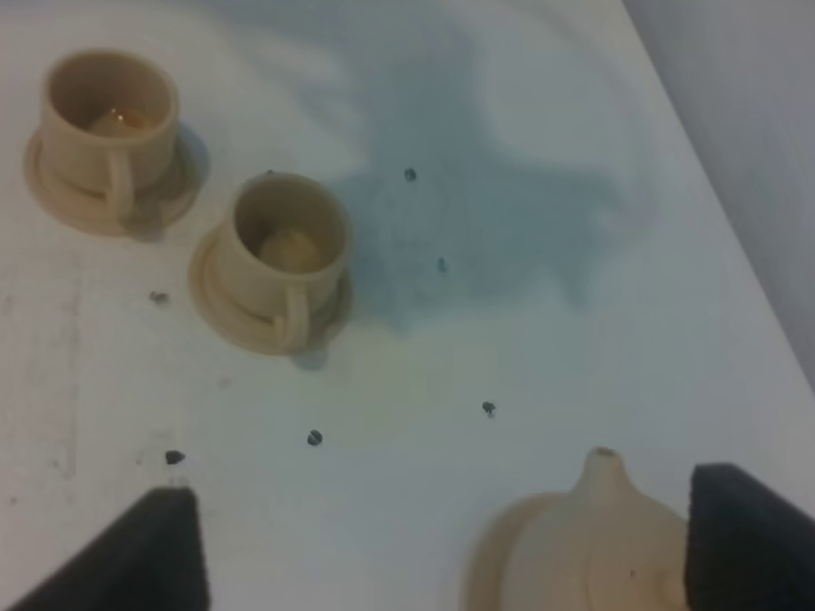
If the items were numbered upward starting from the bottom of the picture, which of the teapot or the handle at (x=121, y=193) gets the larger number?

The handle.

Compared with the spot now at the image centre, does the teapot slip out of the picture later or earlier when the camera turns right?

Later.

Would pushing the teapot to the left, as seen from the camera, move it toward the handle?

Yes.

For the handle to be deleted by the crop, which half of the frame should be trimmed off, left or right?

Left.

Suppose a haze effect is added that grows stronger toward the top of the picture; which of the teapot or the handle looks hazier?

The handle.

